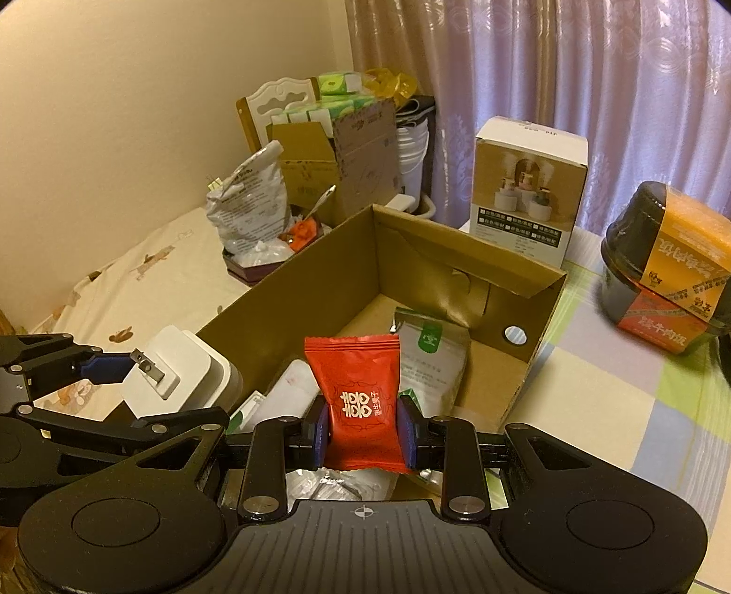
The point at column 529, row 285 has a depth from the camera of 28 cm.
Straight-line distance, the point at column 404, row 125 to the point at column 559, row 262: 104 cm.
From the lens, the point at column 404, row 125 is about 122 cm away.
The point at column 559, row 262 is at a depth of 39 cm.
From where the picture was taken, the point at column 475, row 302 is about 34 cm away.
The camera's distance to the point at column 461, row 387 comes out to 33 cm.
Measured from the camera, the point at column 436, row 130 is 141 cm away.
